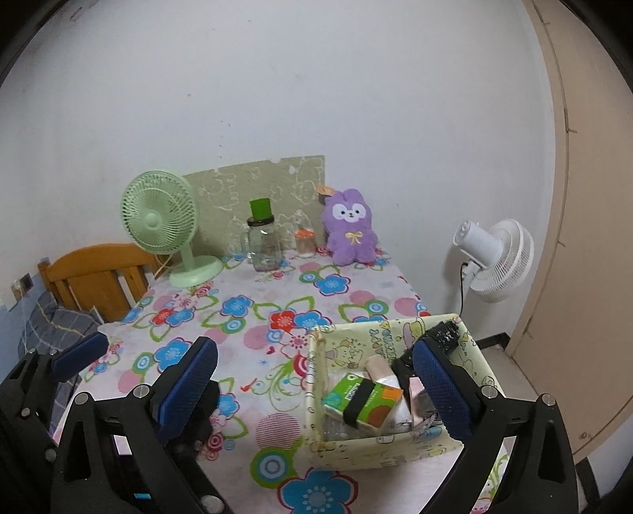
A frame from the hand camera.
Supposing the image were spun a quarter turn four times, would the purple plush rabbit lie to the right or left of the white fan seen at 499,252?
Answer:
left
Moving the green fan seen at 159,211 only sideways to close the gap with the purple plush rabbit, does it go right or left?
Answer:
right
Shifting the green fan seen at 159,211 which way, left or right in the camera view, would widen the horizontal gap between it and the white fan seen at 499,252?
Answer:
left
